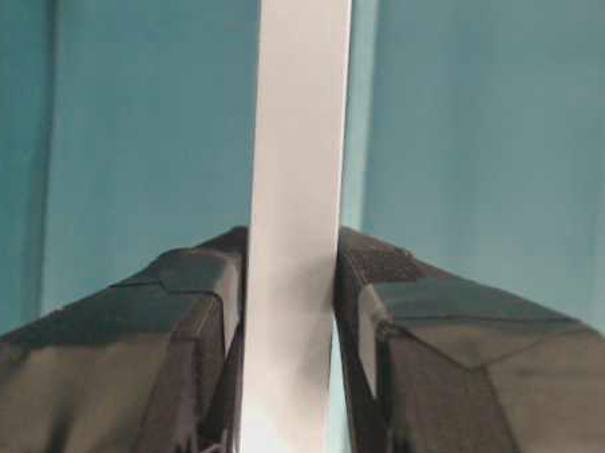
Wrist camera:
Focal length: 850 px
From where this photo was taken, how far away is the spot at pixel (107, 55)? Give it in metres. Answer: ~0.53 metres.
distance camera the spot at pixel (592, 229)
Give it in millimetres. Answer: ~517 millimetres.
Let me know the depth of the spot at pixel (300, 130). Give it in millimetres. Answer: ~132 millimetres.
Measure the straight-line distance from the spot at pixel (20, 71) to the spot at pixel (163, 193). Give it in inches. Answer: ~5 inches.
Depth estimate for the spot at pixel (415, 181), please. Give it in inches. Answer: ~21 inches.
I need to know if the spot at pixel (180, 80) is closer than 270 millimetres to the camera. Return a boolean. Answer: False
